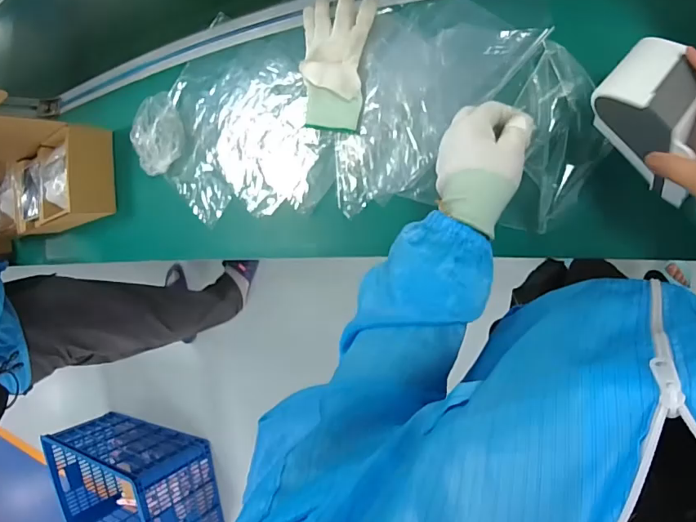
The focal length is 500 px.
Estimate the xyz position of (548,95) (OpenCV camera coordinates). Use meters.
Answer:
(0.204, -0.174, 0.472)

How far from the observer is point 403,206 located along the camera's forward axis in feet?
1.848

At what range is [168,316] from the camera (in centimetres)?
135.2

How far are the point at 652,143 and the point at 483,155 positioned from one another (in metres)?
0.138

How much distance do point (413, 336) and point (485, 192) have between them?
0.416ft

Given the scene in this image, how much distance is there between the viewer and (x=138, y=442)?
190.8cm

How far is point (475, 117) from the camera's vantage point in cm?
39.7

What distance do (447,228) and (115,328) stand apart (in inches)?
43.74

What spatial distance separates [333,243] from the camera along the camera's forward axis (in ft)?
2.031

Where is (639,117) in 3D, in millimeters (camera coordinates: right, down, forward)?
(220, -114, 326)

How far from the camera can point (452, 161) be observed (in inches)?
15.57

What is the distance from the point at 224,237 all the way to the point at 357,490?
1.764 feet

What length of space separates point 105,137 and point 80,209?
13.9cm

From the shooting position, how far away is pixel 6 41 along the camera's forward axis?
1084mm

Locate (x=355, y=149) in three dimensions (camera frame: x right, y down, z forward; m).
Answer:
(0.008, -0.131, 0.582)

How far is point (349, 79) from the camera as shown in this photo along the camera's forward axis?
1.848 ft

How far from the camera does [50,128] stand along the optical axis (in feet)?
2.460
